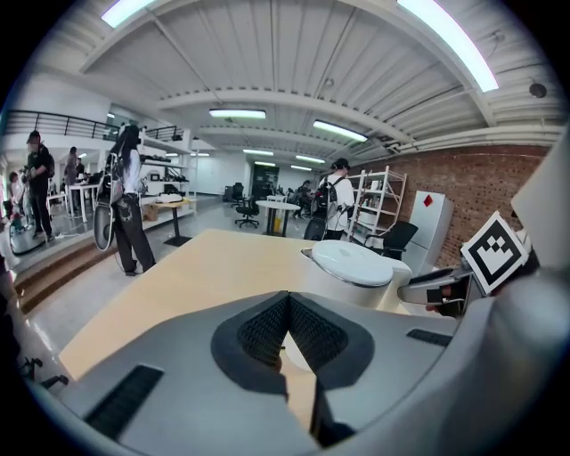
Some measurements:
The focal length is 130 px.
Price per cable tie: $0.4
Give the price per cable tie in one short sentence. Each cable tie costs $0.4.
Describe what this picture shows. A wide-angle view from a gripper over a light-coloured table in a large, open workspace with several people, shelves, chairs and a brick wall.
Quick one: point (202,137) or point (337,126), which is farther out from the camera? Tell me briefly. Point (202,137) is the farther one.
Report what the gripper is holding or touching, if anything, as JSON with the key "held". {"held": null}
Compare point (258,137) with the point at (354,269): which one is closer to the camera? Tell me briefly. The closer one is the point at (354,269).
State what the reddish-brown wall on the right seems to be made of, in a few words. Exposed brick
